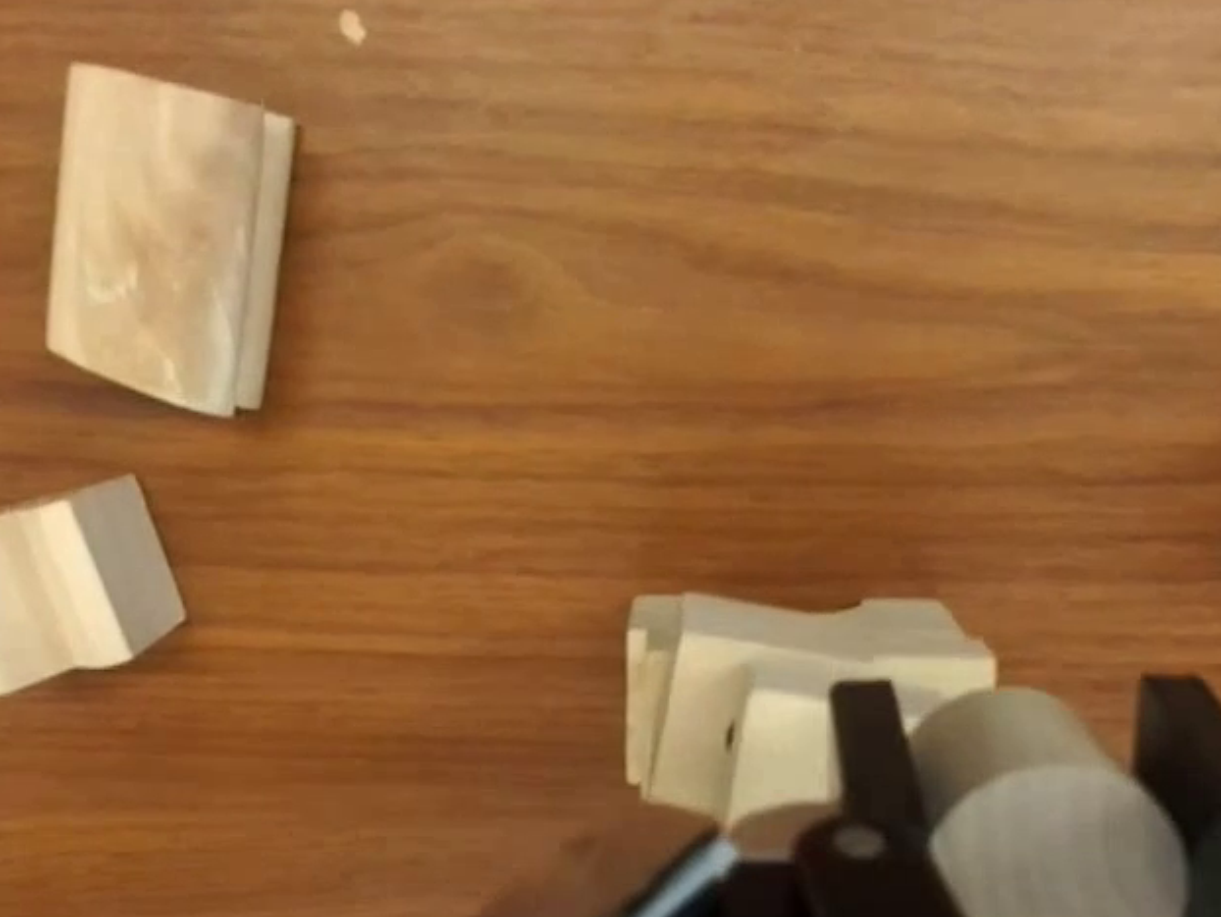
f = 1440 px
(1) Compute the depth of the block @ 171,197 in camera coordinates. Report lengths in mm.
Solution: 236 millimetres
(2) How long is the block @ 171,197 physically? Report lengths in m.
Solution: 0.050 metres
